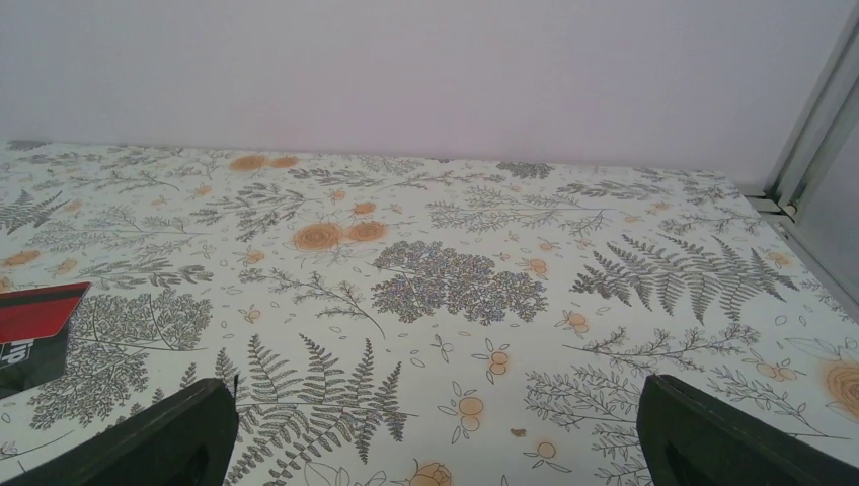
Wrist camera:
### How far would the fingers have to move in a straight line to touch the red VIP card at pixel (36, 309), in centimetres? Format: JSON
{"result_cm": 33.7}

